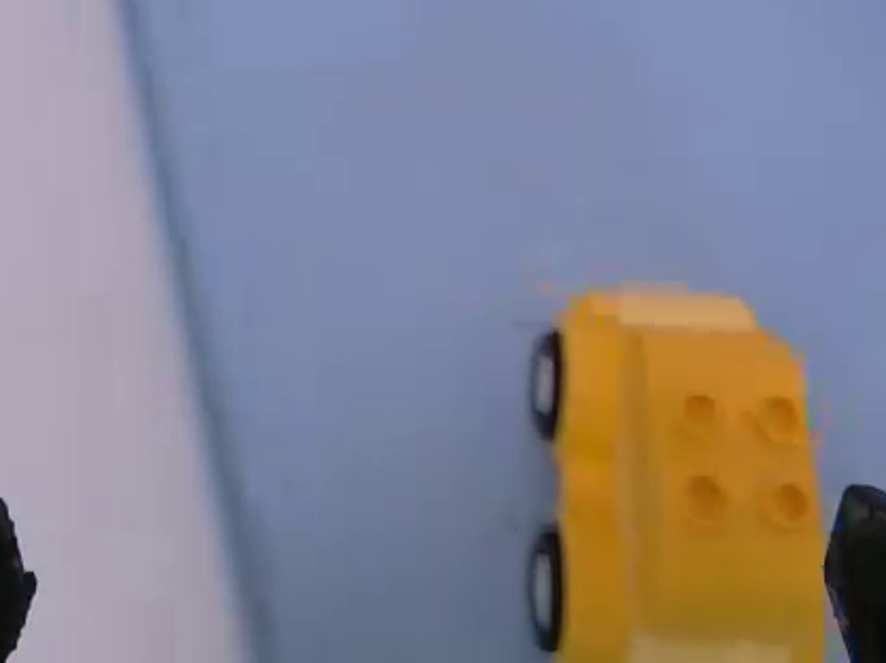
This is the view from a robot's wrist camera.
How far ahead of the fingertips is the tray @ (x=353, y=35), measured along the gripper's pointing direction?
8.4 inches or so.
What vertical jog, in the gripper's frame, puts the fingertips in line with the tray @ (x=353, y=35)?
Shift 0.4 inches up to line up.
how much to nudge the hand left or right for the tray @ (x=353, y=35)
Best guess: 0.9 inches left.
Left/right offset of the yellow car @ (x=693, y=502) with respect to the end effector?
2.0 inches right.
